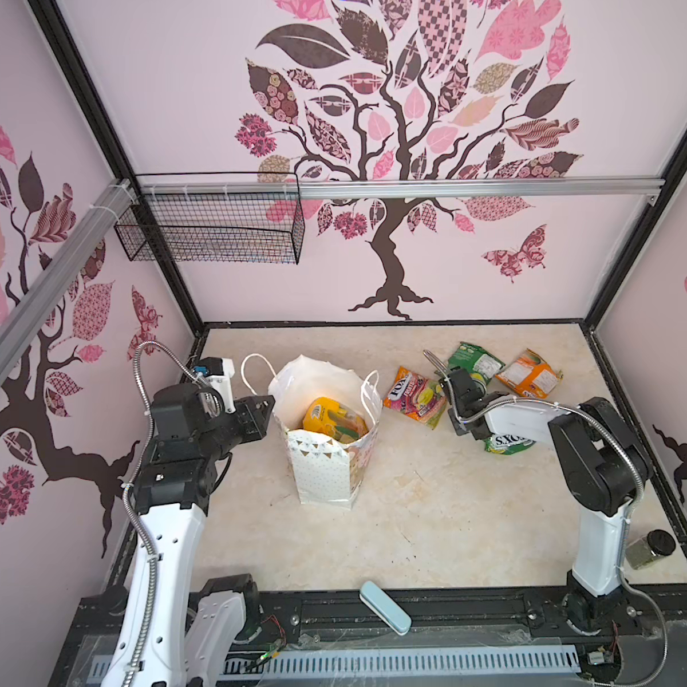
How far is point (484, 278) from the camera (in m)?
1.175
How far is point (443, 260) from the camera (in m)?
1.141
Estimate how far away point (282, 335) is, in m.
1.196
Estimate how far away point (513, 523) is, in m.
0.877
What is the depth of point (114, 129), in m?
0.833
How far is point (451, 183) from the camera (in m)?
0.956
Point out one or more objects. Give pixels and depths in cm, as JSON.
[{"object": "black wire basket", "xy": [261, 213], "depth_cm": 95.6}]
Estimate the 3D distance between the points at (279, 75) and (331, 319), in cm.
64.0
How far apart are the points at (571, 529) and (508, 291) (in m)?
0.651
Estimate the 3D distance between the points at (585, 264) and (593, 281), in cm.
6.3
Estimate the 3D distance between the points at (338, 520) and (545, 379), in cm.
62.2
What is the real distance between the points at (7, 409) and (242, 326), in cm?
65.1
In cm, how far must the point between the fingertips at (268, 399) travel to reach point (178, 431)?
22.3
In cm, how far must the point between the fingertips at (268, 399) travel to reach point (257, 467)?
27.1
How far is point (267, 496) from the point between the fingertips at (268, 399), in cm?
27.6
